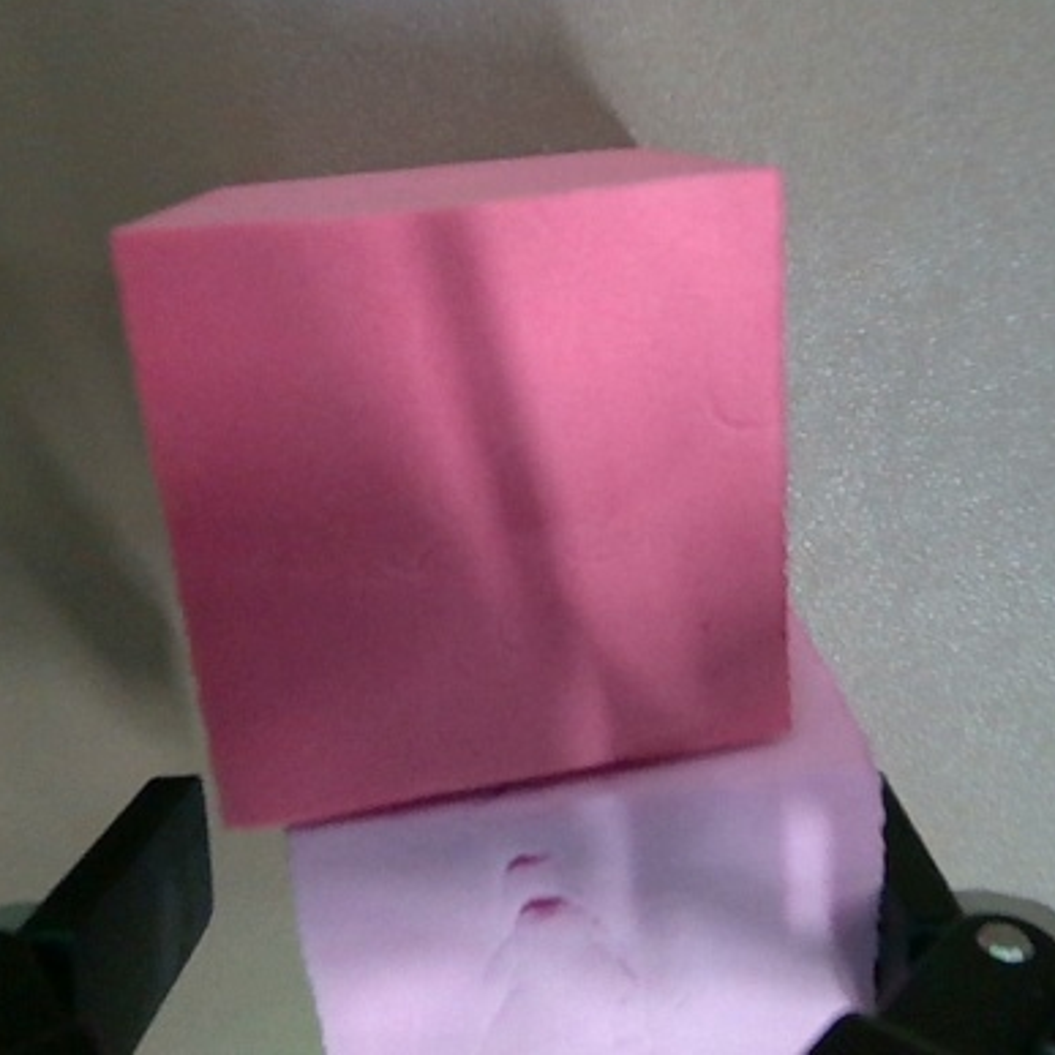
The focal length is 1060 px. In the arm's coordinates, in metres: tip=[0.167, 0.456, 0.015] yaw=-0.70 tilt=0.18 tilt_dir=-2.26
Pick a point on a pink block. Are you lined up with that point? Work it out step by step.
Pink block: at (584, 936)
Going straight down, the gripper lands at: (520, 788)
Gap right in the image ≈ 0.010 m
Gap up in the image ≈ 0.013 m, after correcting for the viewing angle (in raw pixels, the point is below the landing spot)
Image right, in the arm's axes = (cos(yaw), sin(yaw)) = (cos(-0.70), sin(-0.70)) = (0.765, -0.644)
Image up, in the arm's axes = (-sin(yaw), cos(yaw)) = (0.644, 0.765)
Move = gap right × image right + gap up × image up = 0.010 × (0.765, -0.644) + 0.013 × (0.644, 0.765) = (0.016, 0.004) m
New position = tip + move = (0.167, 0.456) + (0.016, 0.004) = (0.183, 0.460) m
Distance to move = √(0.016² + 0.004²) = 0.016 m
Lined up (within 0.02 m)? 0.016 < 0.02, so yes
